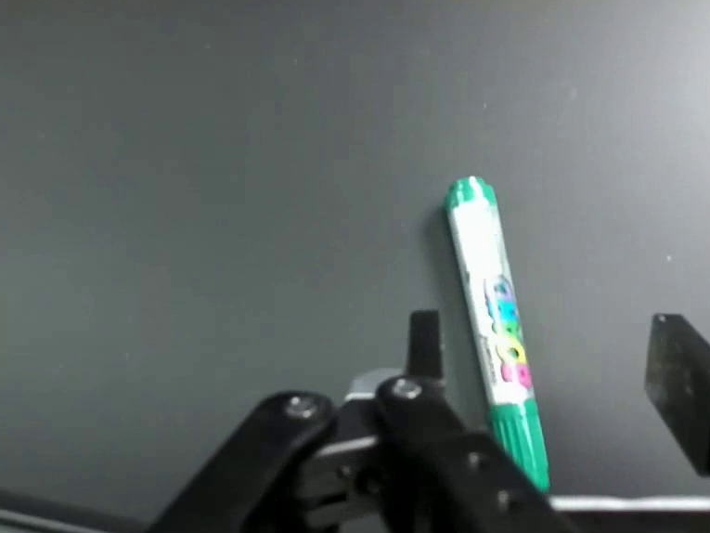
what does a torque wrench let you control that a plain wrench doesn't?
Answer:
How tightly a fastener is turned
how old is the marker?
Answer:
Can't tell its age from the photo.
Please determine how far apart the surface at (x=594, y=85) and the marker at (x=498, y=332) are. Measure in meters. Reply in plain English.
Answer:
Straight line: 0.112 m.
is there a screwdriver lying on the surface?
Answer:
No, there's no screwdriver on the surface.
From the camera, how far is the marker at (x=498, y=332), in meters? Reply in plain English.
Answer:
0.247 m or so.
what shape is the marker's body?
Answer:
It's a long, straight cylinder.
